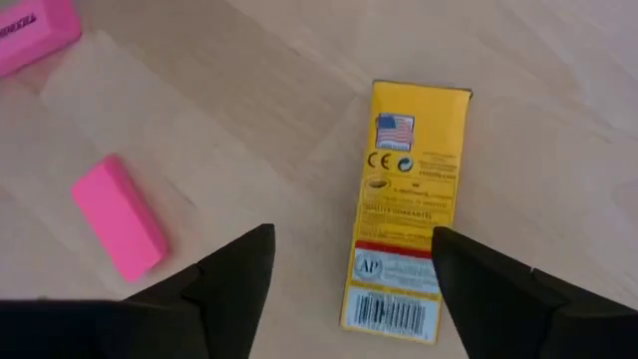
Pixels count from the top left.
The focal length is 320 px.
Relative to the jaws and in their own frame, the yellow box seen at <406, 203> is 0.022 m right, 0.006 m up and 0.017 m forward.
